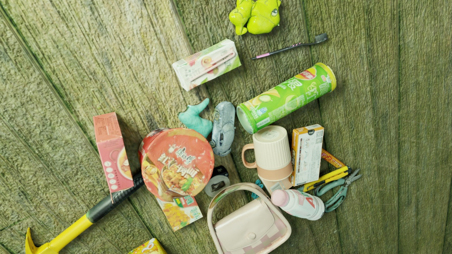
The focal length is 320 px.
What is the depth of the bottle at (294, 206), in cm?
84.9
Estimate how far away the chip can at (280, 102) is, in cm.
70.7
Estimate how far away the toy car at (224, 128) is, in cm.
69.2
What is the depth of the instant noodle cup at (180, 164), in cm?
62.8
